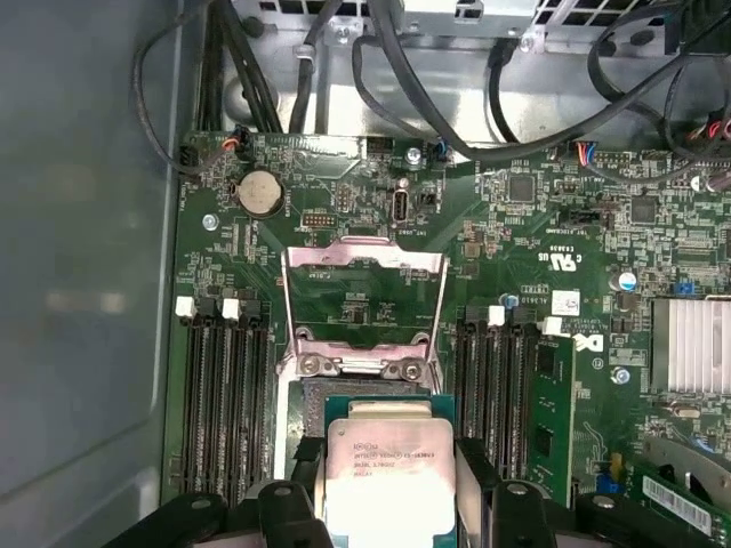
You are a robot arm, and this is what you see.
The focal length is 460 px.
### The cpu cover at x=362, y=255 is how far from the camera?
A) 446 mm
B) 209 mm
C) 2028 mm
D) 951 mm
B) 209 mm

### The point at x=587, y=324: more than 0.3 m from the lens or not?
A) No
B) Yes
A) No

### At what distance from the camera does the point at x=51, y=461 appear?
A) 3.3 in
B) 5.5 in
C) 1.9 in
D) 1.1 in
B) 5.5 in

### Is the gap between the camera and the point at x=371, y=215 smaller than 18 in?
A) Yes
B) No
A) Yes

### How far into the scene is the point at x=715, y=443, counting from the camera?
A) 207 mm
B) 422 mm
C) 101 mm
A) 207 mm

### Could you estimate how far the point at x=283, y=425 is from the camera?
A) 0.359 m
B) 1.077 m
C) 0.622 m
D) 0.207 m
D) 0.207 m

